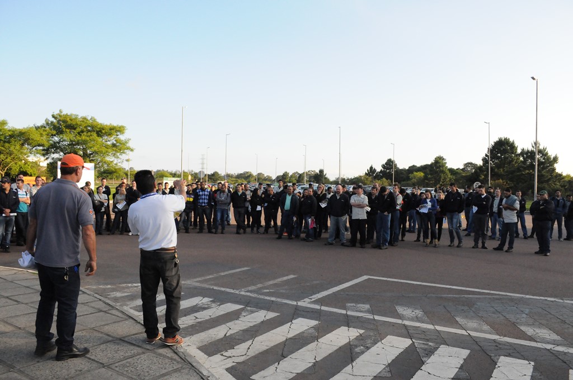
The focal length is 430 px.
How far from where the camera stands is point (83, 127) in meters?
47.8

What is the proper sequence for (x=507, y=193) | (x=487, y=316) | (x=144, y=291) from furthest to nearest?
(x=507, y=193) > (x=487, y=316) > (x=144, y=291)

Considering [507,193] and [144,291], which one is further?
[507,193]

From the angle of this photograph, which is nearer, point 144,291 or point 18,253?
point 144,291

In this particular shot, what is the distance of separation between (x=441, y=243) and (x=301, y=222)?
4.77m

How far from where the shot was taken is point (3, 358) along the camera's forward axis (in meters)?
4.18

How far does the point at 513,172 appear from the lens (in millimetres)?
63812

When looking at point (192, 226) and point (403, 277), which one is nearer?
point (403, 277)

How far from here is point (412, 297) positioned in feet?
23.8

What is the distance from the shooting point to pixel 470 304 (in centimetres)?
686

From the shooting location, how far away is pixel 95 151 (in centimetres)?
4819

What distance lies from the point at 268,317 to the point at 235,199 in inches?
417

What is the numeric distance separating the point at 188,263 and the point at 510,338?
270 inches

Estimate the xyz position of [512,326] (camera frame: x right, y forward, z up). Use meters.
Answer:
(3.03, 5.73, -1.84)

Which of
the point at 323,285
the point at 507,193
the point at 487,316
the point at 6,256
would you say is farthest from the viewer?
the point at 507,193

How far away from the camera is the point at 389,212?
1282 centimetres

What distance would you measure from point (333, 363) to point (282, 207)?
1077 centimetres

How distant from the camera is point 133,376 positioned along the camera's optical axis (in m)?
3.92

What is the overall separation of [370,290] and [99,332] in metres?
4.54

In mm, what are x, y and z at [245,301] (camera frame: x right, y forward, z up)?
(-652, 6762, -1769)

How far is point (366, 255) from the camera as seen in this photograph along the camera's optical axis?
1154 cm

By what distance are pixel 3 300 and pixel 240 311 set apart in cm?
343

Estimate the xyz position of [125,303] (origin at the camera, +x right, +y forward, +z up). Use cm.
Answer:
(-245, 650, -174)
